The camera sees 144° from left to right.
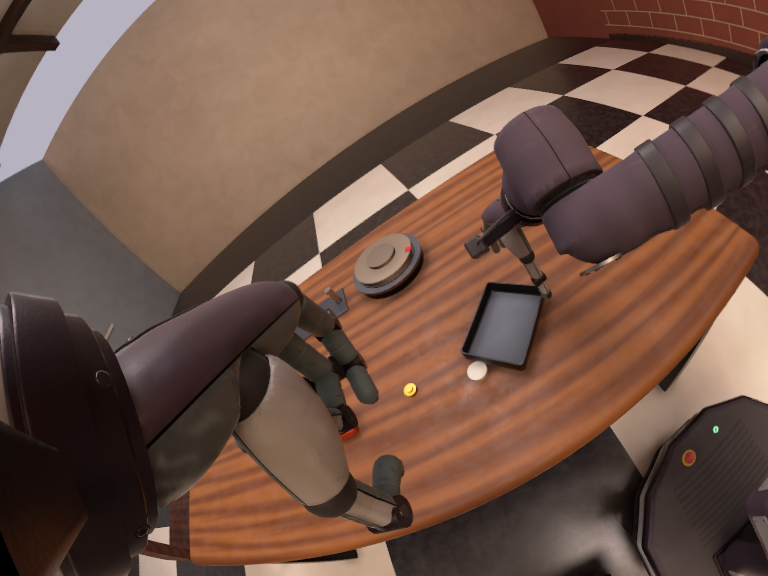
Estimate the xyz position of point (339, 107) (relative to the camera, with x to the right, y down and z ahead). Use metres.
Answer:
(-0.730, -2.960, 4.371)

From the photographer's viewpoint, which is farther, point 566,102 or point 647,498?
point 566,102

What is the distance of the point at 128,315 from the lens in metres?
3.929

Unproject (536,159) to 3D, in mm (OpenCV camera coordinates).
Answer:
(113, -95, 193)

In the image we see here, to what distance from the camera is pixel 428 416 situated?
0.508 m

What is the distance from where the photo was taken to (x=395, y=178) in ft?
9.599

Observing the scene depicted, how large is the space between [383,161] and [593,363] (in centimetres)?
350.4

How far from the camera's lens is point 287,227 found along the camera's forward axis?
150.57 inches

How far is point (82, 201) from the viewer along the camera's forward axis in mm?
3657

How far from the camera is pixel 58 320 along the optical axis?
32 mm

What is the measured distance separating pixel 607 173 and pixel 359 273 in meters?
0.681

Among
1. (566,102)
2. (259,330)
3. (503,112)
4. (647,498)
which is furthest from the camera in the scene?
(503,112)

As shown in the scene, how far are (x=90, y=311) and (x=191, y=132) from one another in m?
3.319

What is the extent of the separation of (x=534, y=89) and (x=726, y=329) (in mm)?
3233

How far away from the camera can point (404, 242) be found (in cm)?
78.3

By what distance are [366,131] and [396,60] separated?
4.508 feet

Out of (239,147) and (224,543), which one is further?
(239,147)

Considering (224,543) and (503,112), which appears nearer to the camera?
(224,543)

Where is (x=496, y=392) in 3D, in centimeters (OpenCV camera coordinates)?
(18.9, 17.5, 46.9)

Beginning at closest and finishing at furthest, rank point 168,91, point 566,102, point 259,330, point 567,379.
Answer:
point 259,330
point 567,379
point 566,102
point 168,91

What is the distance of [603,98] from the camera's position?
1958 millimetres

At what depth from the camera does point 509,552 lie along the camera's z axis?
28.52 inches

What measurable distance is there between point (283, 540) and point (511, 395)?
0.551m
